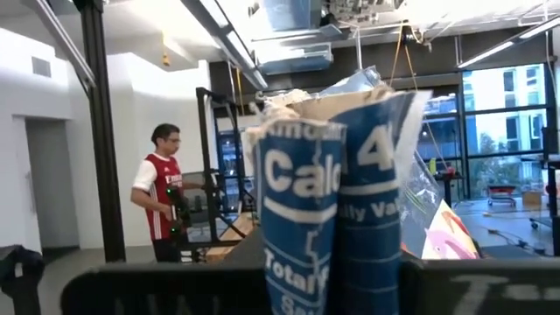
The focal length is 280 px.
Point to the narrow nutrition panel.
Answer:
(332, 245)

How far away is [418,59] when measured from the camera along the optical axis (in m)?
3.052

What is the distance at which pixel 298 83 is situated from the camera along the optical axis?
3.264m

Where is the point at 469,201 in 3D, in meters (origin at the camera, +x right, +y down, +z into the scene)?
(2.054, 0.484, 3.084)

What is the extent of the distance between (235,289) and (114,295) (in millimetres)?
15

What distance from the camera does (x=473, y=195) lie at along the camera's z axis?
2.951m

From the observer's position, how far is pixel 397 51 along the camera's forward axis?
120.12 inches

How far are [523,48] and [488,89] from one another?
1.669ft

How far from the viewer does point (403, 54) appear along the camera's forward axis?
3.074m

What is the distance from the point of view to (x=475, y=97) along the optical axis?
2.879 m

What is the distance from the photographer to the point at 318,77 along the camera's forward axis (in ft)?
10.651

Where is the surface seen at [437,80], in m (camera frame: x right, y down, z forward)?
(1.689, -0.812, 3.047)

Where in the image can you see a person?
(162,206)

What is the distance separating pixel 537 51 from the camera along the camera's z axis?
9.172 feet
